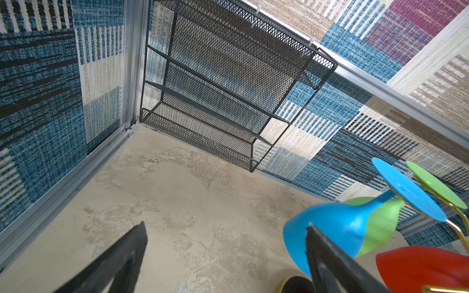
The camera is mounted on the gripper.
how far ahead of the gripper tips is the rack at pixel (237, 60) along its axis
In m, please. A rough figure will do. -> 0.42 metres in the pointing direction.
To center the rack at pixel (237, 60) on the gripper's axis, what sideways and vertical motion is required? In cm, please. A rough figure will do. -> Go 4 centimetres right and 7 centimetres up.
